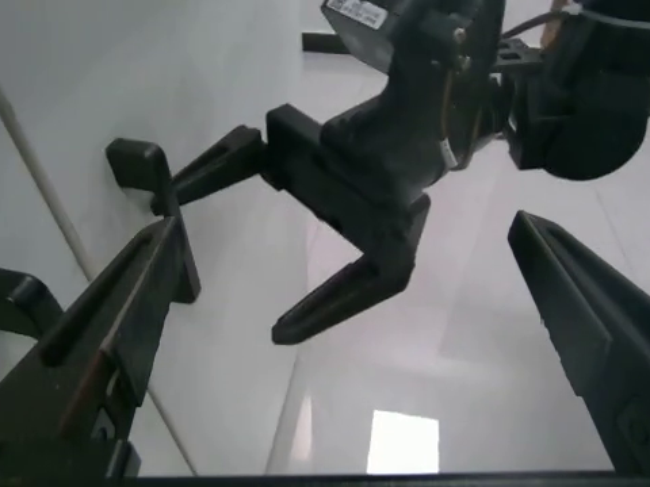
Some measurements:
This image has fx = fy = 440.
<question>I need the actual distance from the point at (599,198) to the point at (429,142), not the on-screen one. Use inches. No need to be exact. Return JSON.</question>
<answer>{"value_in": 45}</answer>
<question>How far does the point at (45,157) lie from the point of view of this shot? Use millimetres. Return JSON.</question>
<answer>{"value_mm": 168}</answer>
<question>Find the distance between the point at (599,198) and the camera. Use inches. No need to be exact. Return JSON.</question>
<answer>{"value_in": 45}</answer>
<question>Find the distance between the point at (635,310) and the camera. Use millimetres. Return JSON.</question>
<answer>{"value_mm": 87}</answer>
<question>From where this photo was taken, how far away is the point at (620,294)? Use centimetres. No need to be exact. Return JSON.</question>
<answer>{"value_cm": 9}</answer>
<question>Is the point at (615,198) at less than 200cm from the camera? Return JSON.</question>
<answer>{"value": true}</answer>
